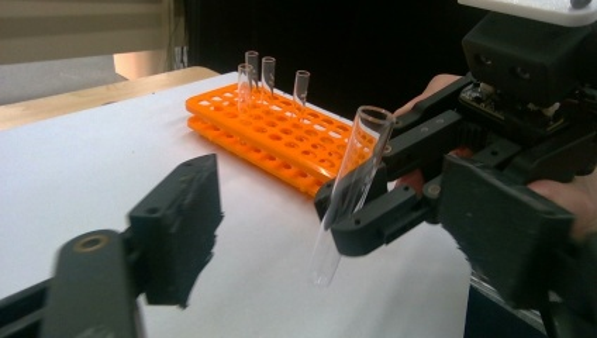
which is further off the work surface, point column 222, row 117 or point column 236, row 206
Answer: Point column 222, row 117 is higher.
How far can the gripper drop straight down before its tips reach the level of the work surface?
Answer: I'd estimate 158 millimetres.
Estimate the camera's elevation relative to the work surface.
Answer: The camera is at 221 millimetres.
